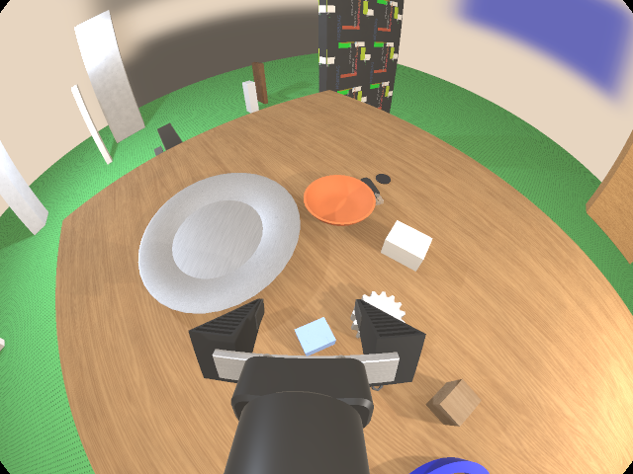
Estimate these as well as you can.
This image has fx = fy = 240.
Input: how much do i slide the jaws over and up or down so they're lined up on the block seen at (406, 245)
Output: 10.4 centimetres right and 2.2 centimetres up should do it.
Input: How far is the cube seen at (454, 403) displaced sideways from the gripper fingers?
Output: Approximately 12.1 centimetres right.
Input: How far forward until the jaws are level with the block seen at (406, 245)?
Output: That'd be 8.9 centimetres.
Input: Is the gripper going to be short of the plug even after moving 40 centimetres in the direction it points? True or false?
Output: false
